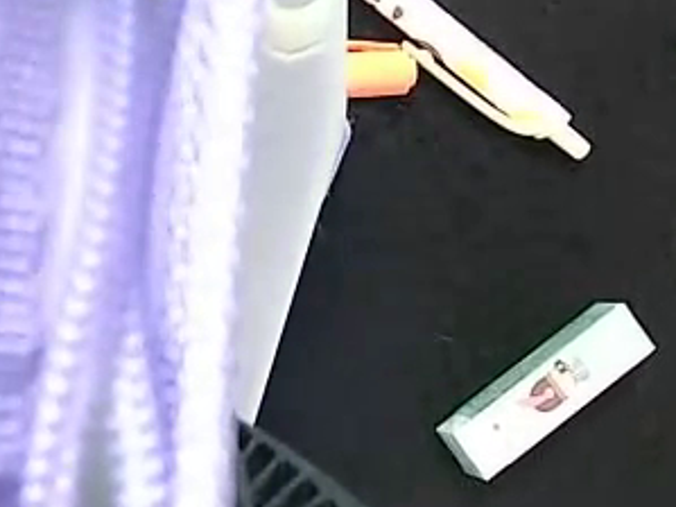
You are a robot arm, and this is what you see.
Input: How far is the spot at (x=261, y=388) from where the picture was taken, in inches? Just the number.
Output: 10.8
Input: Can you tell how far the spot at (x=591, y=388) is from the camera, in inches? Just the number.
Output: 11.4
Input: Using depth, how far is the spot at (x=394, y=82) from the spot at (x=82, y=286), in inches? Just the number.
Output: 7.8
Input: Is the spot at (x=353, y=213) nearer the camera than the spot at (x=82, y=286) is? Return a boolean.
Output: False
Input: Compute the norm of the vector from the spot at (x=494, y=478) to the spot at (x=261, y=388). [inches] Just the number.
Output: 2.9
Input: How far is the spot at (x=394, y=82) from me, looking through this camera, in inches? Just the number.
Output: 11.3
